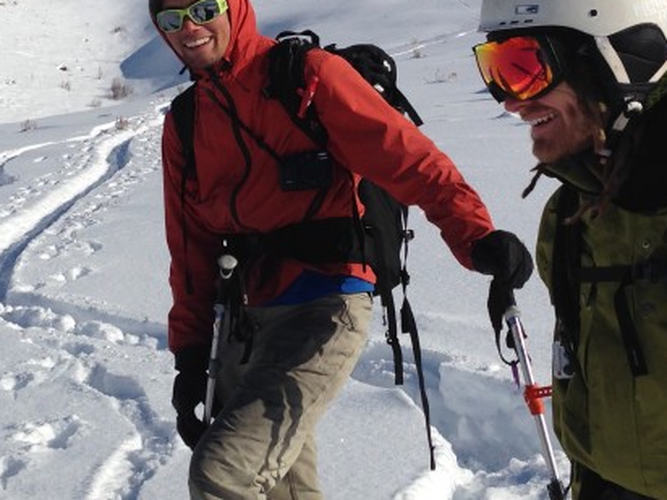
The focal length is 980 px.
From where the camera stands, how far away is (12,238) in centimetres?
746

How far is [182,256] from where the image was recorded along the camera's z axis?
9.88 feet

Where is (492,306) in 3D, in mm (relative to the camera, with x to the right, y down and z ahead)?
(390, 134, 2478)

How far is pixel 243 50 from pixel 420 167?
63 cm

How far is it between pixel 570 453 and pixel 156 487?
219 cm

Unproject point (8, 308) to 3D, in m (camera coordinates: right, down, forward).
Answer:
(-1.97, 0.35, 5.89)

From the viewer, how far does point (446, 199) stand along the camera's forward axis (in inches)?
106

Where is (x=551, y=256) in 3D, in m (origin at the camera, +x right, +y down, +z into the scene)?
(0.44, 0.01, 2.01)

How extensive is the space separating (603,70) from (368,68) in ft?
4.69

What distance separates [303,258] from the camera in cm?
285

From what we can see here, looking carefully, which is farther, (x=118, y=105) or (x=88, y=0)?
(x=88, y=0)

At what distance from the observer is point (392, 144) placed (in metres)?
2.69

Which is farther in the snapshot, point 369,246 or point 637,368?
point 369,246

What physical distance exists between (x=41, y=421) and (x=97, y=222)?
138 inches

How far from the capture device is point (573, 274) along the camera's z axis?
72.7 inches

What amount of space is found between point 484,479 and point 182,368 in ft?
4.49

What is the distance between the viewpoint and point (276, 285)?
2.87m

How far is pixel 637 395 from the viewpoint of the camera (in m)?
1.78

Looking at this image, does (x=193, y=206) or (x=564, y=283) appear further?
(x=193, y=206)

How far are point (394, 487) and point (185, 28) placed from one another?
1.93m

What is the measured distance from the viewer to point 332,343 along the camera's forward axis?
276cm

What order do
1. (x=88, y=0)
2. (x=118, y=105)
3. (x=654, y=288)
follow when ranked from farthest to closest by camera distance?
(x=88, y=0) > (x=118, y=105) > (x=654, y=288)

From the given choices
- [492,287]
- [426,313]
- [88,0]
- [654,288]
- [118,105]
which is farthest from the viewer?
[88,0]
